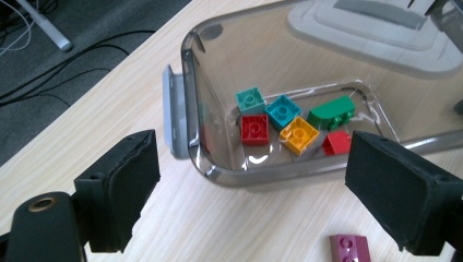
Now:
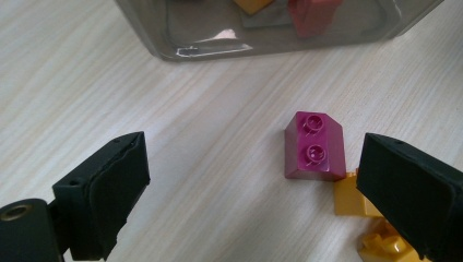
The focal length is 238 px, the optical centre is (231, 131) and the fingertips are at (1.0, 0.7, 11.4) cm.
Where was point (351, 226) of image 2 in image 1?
out of view
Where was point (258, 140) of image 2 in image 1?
[314, 242]
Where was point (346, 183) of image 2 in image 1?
out of view
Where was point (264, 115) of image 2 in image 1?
[315, 225]
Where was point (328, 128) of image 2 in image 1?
[356, 244]
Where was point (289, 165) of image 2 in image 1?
out of view
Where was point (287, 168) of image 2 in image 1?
out of view
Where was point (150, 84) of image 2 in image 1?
[241, 207]
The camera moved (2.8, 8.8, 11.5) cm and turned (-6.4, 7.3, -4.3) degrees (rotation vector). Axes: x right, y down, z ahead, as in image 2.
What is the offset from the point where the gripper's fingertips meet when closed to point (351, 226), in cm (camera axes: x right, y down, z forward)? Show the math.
Same point in image 1: out of view, so can't triangulate
Depth by eye ≈ 13.5 cm
Right of the camera = (x - centre x) * depth / focal length = (351 - 231) * 13.5 / 238 = 6.8 cm
Down from the camera = (y - centre y) * depth / focal length = (226 - 131) * 13.5 / 238 = 5.4 cm
Offset = (right, down, depth) - fingertips = (6.8, 5.4, 13.5) - (1.0, 0.7, 11.4) = (5.8, 4.7, 2.1) cm
If I closed now, would that point be between the fingertips? no
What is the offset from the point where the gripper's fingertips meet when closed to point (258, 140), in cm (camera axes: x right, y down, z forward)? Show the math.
Same point in image 1: (314, 242)
Lens distortion: small
Corrected for the turn = (314, 242) rotated by (6.4, -7.3, 4.3) degrees = (272, 212)
Shift in y = 212 - 140 = 72 px
Pixels from centre = 212 - 131 = 81 px
Depth = (focal length * move down - pixels from centre * move ahead) / shift = (238 * 8.8 - 81 * 11.5) / 72 = (2094.4 - 931.5) / 72 = 1162.9 / 72 = 16.2 cm
Right of the camera = (x - centre x) * depth / focal length = (258 - 231) * 16.2 / 238 = 1.8 cm
Down from the camera = (y - centre y) * depth / focal length = (140 - 131) * 16.2 / 238 = 0.6 cm
Offset = (right, down, depth) - fingertips = (1.8, 0.6, 16.2) - (1.0, 0.7, 11.4) = (0.8, -0.1, 4.8) cm
If I closed now, would that point be between the fingertips? no
